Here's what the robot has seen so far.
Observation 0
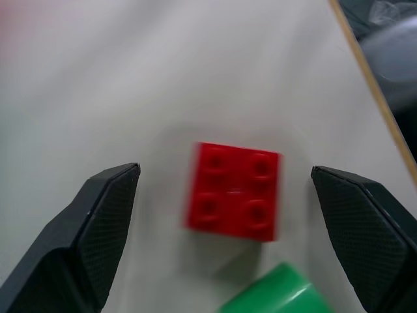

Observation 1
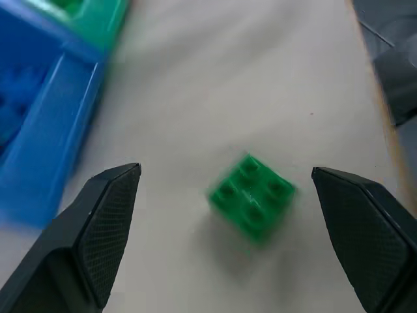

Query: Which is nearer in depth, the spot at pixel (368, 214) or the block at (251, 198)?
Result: The nearer one is the spot at pixel (368, 214).
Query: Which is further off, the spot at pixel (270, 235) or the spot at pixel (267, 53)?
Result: The spot at pixel (267, 53) sits farther back.
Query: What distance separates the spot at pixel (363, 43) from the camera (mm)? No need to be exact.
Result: The spot at pixel (363, 43) sits about 181 millimeters away.
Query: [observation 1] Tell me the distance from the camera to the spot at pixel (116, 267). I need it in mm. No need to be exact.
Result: It's about 75 millimeters away.
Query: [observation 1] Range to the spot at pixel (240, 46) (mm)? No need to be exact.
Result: 208 millimeters or so.
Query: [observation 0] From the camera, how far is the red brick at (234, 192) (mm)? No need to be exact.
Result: Looks like 92 millimeters.
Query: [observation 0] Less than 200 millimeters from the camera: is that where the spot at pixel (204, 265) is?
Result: yep
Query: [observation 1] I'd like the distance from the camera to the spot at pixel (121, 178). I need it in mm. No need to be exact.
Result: About 81 millimeters.
